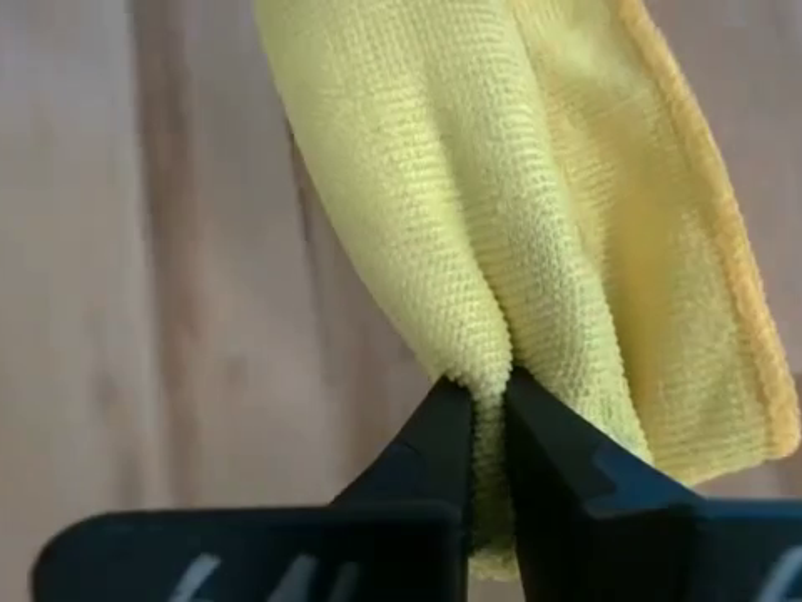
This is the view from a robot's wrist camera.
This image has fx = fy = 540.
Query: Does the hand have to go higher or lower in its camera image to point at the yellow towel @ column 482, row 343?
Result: Up.
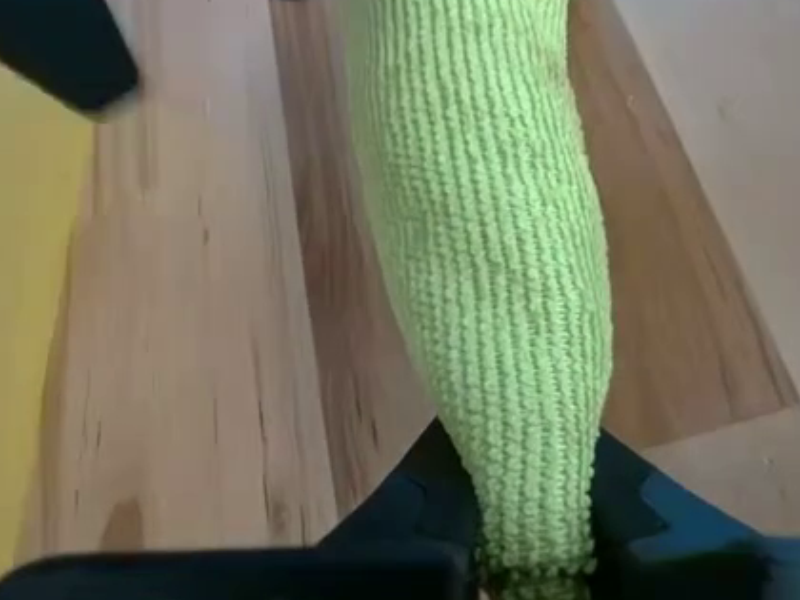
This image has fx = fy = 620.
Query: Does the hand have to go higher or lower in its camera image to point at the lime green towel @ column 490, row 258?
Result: Up.
